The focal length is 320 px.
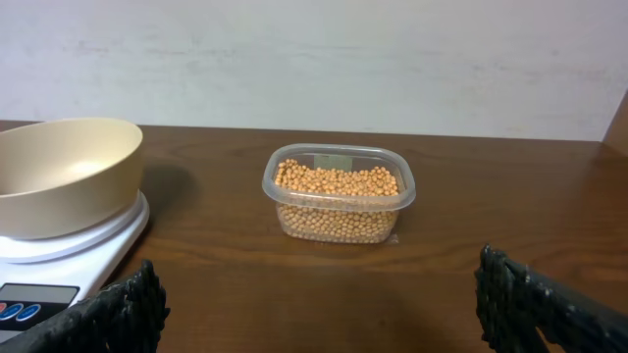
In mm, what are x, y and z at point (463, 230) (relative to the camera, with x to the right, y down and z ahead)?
(180, 66, 375)

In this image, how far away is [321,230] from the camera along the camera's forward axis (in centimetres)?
33.9

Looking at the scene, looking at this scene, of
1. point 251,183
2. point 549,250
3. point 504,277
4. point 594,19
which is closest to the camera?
point 504,277

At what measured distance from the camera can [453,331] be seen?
0.262 metres

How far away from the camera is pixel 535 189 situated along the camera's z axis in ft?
1.498

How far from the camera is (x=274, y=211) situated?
0.400m

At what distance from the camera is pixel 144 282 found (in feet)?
0.291

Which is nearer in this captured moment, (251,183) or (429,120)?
(251,183)

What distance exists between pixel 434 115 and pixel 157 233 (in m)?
0.505

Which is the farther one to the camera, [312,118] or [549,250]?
[312,118]

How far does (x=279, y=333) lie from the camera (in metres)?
0.259

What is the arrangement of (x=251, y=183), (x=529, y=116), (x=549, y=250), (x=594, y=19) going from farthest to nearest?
(x=529, y=116) → (x=594, y=19) → (x=251, y=183) → (x=549, y=250)

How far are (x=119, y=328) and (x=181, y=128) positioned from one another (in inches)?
23.14

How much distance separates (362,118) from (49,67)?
0.579 m

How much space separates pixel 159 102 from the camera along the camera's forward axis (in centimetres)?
60.0

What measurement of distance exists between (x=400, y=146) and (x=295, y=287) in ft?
1.173

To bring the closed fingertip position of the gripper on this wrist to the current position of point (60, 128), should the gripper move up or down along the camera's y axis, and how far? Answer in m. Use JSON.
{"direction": "up", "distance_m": 0.089}

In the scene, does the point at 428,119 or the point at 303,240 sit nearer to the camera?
the point at 303,240

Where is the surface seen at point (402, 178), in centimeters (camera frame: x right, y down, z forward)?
(10.0, 0.4, 34.5)

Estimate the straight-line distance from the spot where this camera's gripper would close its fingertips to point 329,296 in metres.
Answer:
0.211

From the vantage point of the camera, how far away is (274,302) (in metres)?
0.285

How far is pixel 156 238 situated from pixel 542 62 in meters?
0.660

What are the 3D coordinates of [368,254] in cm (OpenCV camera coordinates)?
(6.1, 8.5, 33.9)

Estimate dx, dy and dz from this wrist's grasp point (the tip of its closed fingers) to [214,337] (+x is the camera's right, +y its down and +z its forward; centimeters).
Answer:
(-7.7, 9.6, 16.0)

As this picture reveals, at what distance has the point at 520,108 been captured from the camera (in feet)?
1.931

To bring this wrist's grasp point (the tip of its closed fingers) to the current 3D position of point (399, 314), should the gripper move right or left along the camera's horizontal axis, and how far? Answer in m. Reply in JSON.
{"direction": "right", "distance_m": 0.078}

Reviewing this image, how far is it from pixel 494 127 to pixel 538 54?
0.140m
